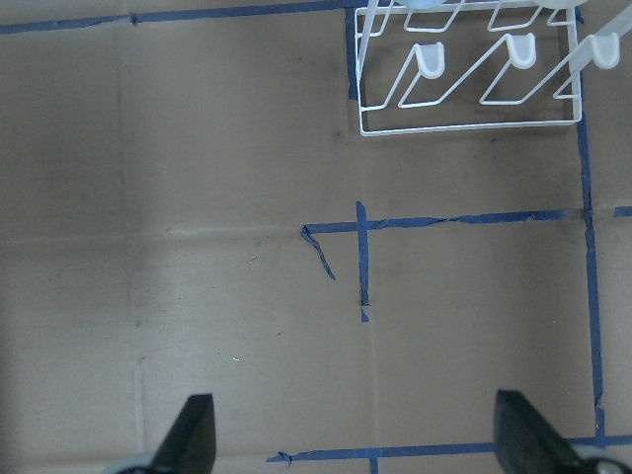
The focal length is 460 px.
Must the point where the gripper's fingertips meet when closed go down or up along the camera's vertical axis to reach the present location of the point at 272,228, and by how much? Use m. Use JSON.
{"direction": "up", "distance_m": 0.067}

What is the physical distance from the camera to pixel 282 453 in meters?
0.485

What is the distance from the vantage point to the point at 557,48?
486mm

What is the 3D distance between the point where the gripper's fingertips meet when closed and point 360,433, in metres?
0.358

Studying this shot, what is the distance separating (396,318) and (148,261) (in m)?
0.270

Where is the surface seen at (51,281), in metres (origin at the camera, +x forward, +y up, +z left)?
(0.492, -0.048, 0.286)

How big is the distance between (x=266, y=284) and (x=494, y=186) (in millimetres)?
263

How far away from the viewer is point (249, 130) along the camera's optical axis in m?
0.491

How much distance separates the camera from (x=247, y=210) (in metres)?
0.490

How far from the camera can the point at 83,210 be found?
19.38 inches

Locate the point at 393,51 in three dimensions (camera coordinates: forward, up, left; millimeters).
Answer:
(489, 197, -80)

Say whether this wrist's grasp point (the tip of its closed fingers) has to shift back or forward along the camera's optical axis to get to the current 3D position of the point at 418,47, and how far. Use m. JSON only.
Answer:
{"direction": "forward", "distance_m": 0.167}

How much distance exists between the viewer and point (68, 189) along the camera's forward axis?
49.3 centimetres

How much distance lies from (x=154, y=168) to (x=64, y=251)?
13.1 cm

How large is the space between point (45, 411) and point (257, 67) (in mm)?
433

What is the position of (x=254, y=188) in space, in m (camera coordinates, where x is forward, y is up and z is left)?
(0.490, 0.052, 0.068)

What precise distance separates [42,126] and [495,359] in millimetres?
543

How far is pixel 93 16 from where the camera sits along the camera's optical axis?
19.51 inches

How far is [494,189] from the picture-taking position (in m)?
0.485

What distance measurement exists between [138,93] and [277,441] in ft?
1.314

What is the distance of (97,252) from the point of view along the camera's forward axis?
49.1 centimetres

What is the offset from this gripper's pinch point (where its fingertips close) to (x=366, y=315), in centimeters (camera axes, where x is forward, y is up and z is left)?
(32.5, -2.5, -4.0)
